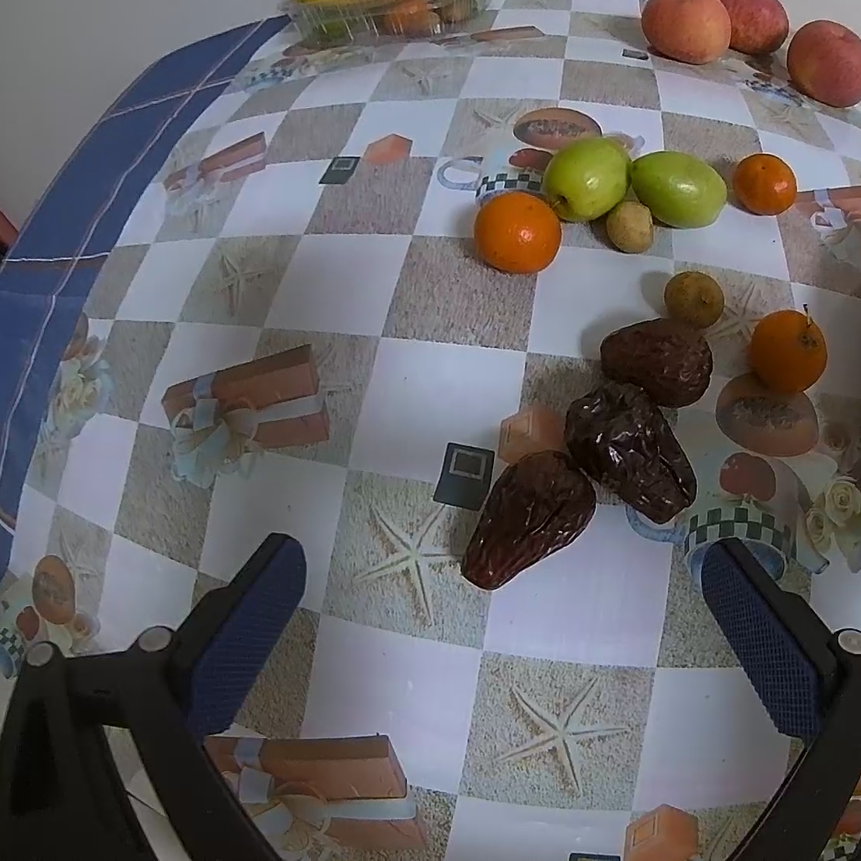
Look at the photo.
Question: How broad is the dark wrinkled brown fruit at (540, 504) in millimeters? Number only.
Answer: 30

Question: Before I go further, how long is the dark wrinkled brown fruit at (540, 504) in millimeters? Number only.
Answer: 52

Question: What's the range from the camera to the dark wrinkled brown fruit at (540, 504) in millimeters? Number only.
Answer: 153

